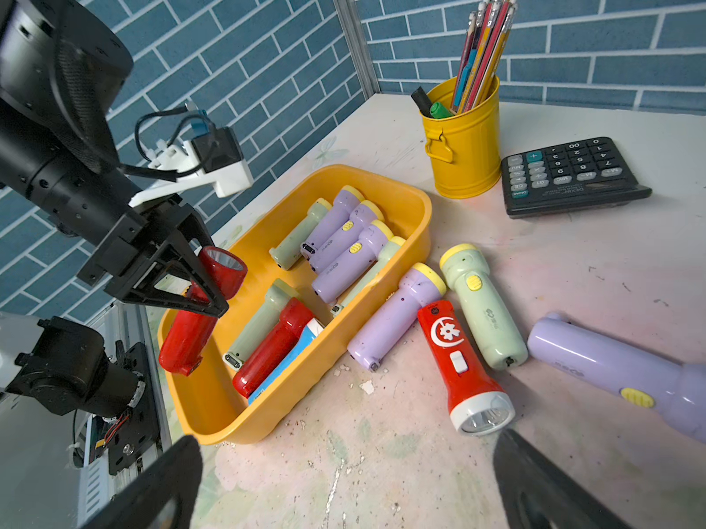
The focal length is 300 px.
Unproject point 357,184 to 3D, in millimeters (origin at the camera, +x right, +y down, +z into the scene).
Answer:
(6, -113, 456)

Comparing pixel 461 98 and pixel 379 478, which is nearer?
pixel 379 478

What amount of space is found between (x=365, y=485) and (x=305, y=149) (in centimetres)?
71.1

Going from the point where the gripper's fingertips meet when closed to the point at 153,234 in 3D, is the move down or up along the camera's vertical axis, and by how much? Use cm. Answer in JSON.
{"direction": "up", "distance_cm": 7.5}

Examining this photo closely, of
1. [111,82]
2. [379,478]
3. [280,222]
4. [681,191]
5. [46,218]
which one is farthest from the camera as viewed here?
[46,218]

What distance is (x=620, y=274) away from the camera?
30.0 cm

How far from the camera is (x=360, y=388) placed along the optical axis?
0.320m

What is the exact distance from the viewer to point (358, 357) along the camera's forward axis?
30.9 centimetres

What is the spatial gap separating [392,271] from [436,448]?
0.524 feet

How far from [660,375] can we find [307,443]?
29.5 centimetres

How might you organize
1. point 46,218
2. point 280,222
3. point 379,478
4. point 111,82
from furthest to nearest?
point 46,218
point 280,222
point 379,478
point 111,82

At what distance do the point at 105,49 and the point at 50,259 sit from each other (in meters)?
0.573

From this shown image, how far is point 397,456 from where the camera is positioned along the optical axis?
271mm

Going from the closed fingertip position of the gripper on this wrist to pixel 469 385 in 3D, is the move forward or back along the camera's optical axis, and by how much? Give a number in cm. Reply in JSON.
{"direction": "forward", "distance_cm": 15.3}

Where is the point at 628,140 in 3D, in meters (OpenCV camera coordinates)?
(0.341, -0.144, 0.393)

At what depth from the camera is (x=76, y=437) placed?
42.8 cm

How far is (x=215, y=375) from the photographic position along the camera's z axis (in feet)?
1.287

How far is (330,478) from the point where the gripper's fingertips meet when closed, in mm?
231

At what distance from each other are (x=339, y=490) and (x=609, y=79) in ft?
1.982

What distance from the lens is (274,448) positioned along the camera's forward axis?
0.313m

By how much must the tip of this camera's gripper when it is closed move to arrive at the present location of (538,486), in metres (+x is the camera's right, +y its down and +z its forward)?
(0.049, -0.003, -0.020)

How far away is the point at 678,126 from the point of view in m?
0.378

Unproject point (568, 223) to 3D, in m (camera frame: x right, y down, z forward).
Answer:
(0.245, -0.043, 0.354)

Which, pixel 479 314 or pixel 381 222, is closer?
pixel 479 314

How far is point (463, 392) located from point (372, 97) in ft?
2.377

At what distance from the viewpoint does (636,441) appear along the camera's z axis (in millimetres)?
225

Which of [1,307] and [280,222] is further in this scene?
[1,307]
